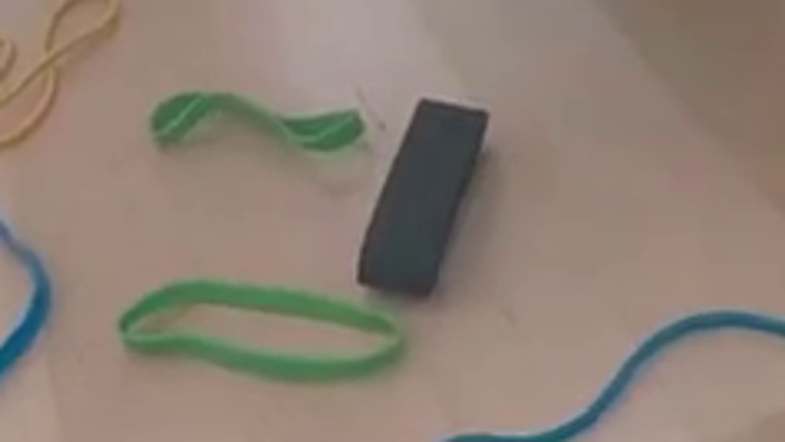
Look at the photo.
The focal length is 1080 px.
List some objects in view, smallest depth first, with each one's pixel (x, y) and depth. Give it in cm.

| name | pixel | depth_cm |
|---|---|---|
| black rubber band | [417, 212] | 27.6 |
| green rubber band | [140, 338] | 29.6 |
| green rubber band | [173, 120] | 34.2 |

